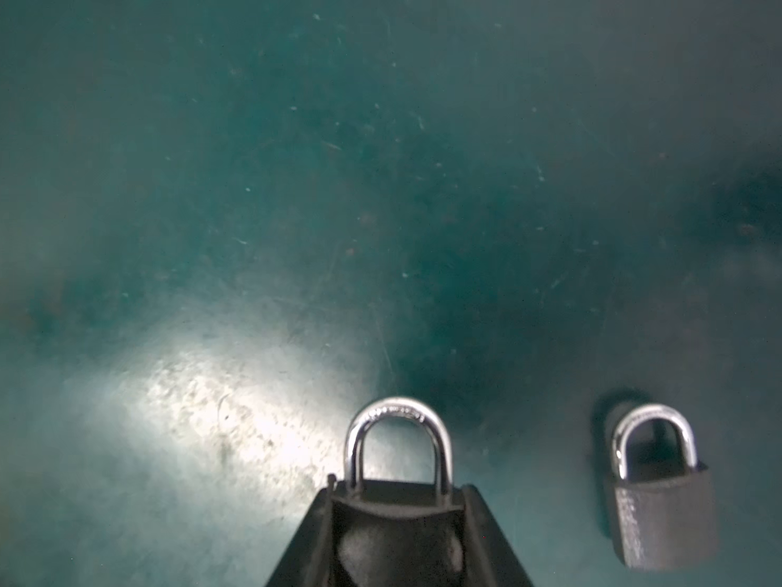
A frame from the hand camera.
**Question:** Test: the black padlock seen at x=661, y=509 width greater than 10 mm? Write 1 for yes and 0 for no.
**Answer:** 1

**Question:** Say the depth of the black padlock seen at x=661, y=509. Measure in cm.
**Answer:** 11.7 cm or so.

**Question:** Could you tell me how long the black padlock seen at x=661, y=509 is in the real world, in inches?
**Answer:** It's 2.1 in long.

